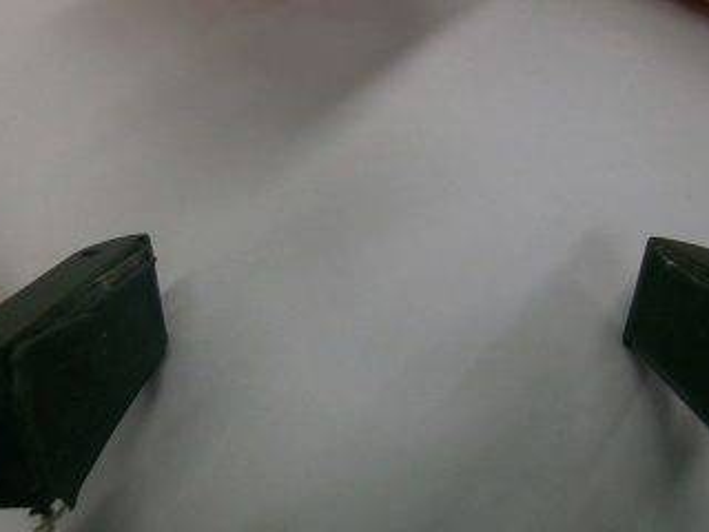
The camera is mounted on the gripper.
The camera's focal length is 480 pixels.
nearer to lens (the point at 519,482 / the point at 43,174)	The point at 519,482.
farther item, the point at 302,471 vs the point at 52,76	The point at 52,76.
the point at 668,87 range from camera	0.12 m.
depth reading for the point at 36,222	0.10 m.
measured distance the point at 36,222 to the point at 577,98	0.13 m.
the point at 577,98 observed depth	0.12 m.
